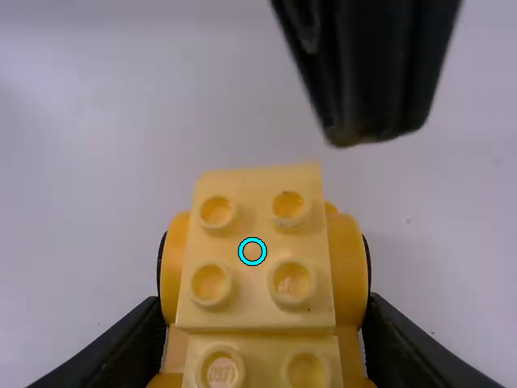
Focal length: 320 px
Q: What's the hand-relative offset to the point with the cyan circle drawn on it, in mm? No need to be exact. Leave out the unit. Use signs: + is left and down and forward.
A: (2, -30, -10)
